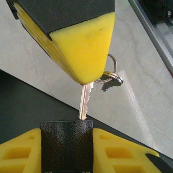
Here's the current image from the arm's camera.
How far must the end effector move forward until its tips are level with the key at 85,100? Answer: 1.5 cm.
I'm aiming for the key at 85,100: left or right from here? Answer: Right.
